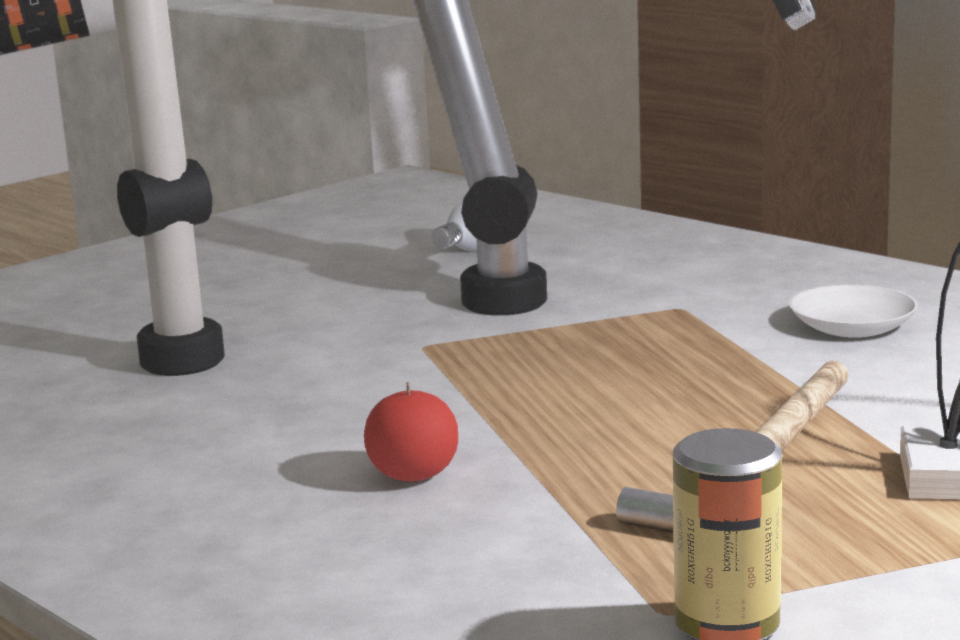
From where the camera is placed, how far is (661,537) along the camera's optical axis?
1172 mm

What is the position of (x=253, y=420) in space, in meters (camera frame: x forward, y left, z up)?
(1.425, 0.194, -0.086)

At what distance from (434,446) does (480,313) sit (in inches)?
17.03

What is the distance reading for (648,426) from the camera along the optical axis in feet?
4.49

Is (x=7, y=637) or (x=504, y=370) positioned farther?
(x=7, y=637)

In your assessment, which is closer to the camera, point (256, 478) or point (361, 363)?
point (256, 478)

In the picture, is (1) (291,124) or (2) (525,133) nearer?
(1) (291,124)

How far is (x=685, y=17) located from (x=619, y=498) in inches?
77.59

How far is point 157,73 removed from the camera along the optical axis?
1.47 meters

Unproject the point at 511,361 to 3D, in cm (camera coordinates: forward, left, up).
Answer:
(153.5, -2.9, -3.8)

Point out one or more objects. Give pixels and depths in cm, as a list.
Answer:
- gear [801, 16]: 155.7 cm

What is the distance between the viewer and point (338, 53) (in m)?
2.38

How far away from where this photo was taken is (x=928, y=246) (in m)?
3.75

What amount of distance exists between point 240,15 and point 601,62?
9.126 feet

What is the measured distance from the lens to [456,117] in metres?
1.63

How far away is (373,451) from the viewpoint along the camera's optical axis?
126.4cm

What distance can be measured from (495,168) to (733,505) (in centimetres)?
71.3

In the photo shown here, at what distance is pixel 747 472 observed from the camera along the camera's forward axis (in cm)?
98.2
